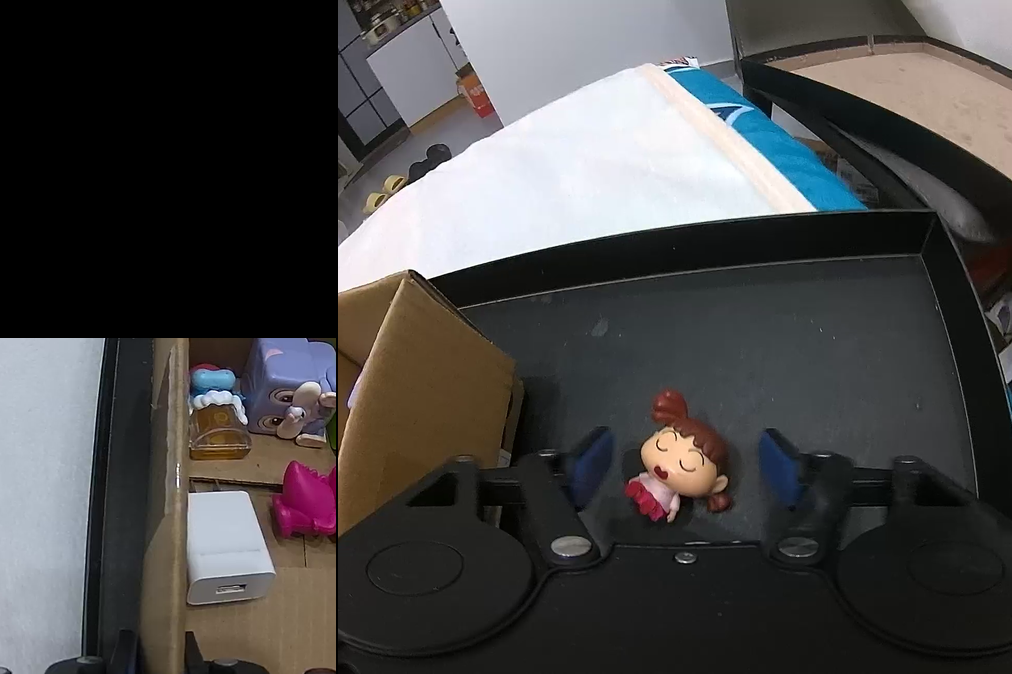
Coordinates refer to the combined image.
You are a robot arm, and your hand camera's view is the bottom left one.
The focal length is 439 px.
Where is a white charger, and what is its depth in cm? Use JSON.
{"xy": [225, 548], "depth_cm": 17.3}
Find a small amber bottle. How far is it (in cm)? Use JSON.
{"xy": [216, 422], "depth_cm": 20.1}
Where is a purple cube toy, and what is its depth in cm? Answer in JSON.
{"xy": [293, 389], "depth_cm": 19.0}
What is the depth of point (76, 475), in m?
0.216
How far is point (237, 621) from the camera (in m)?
0.188
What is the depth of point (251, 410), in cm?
20.7
